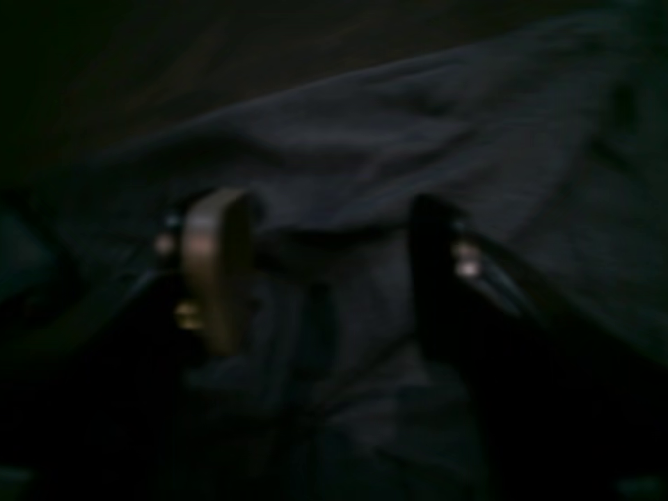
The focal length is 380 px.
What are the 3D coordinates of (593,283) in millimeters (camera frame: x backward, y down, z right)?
(-166, 14, 112)

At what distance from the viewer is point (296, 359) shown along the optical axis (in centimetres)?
19.8

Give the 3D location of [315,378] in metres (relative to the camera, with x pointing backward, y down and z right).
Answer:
(-0.195, 0.066, -0.010)

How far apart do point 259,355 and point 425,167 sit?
0.130 metres

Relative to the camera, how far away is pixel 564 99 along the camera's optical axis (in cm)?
17.3

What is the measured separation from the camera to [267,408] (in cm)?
20.0

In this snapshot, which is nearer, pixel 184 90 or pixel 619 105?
pixel 619 105

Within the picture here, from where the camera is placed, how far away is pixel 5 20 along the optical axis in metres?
0.276

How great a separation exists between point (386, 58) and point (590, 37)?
9.1 cm

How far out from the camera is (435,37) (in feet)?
0.630

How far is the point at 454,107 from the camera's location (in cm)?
18.6

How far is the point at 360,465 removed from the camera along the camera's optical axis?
18.6 cm

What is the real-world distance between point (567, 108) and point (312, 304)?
0.150 metres

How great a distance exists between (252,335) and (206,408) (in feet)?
0.158

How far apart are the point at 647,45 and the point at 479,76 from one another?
69 millimetres

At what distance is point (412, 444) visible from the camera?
180 mm

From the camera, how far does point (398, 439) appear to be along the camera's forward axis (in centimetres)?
18.2

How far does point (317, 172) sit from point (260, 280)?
6.5 cm

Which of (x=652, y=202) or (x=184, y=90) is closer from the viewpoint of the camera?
(x=652, y=202)

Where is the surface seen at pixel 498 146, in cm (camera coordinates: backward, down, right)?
(-17.9, -4.9, 7.7)
